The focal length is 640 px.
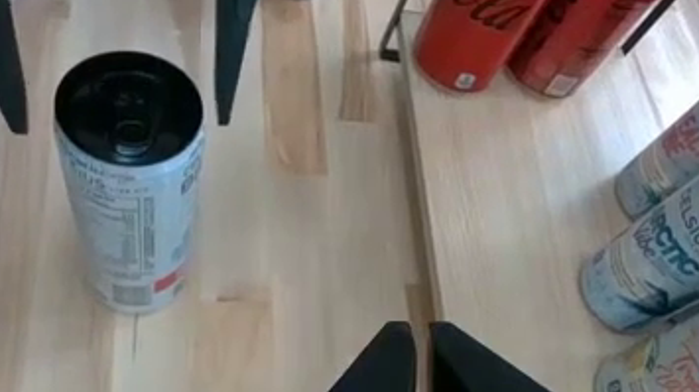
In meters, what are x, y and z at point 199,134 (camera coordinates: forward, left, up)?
(0.259, 0.059, 0.024)

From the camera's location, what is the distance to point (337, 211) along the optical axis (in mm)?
437

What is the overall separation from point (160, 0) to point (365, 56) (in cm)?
15.9

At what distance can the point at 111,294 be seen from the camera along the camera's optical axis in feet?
1.138

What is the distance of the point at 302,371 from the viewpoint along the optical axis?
37.3 centimetres

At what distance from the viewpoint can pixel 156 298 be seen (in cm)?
35.5

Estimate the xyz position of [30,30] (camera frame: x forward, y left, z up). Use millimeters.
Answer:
(448, 216, 111)

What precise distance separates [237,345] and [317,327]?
0.050 meters

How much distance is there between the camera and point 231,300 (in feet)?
1.262

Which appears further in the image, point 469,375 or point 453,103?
point 453,103

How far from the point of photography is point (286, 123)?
464mm

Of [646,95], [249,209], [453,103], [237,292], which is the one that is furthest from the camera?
[646,95]

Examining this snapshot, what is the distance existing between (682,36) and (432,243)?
0.426 metres

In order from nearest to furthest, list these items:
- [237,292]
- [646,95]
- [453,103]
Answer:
[237,292]
[453,103]
[646,95]

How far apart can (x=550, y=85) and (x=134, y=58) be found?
301mm

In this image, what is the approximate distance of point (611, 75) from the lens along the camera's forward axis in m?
0.514

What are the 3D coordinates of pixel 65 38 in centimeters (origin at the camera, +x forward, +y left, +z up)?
(45.2, 19.4, 10.7)

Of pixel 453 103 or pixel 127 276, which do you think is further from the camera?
pixel 453 103

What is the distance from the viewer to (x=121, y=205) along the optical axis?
26.2 cm

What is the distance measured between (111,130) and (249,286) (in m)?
0.168

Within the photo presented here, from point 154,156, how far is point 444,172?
0.220 meters

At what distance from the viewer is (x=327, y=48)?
0.512 m

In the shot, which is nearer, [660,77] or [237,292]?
[237,292]
